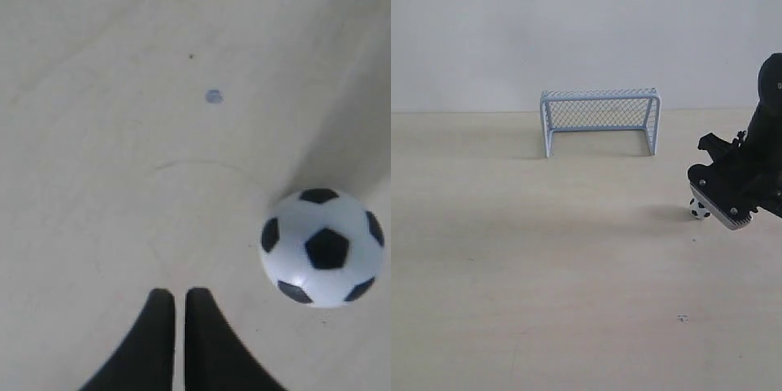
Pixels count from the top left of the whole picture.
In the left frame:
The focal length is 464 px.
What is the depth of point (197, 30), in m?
0.124
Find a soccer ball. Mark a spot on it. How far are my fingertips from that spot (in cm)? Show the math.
Where the fingertips would meet: pixel (184, 322), depth ~ 12.0 cm
Soccer ball: pixel (322, 248), depth ~ 12.4 cm
Forward = object depth - fingertip depth = 12.4 - 12.0 = 0.4 cm
Right of the fingertips ~ 3.7 cm
Down from the fingertips ~ -1.9 cm
Distance = sqrt(forward**2 + right**2 + down**2) = sqrt(0.4**2 + 3.7**2 + (-1.9)**2) = 4.2 cm
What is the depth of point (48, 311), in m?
0.151
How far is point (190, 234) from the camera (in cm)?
15.0
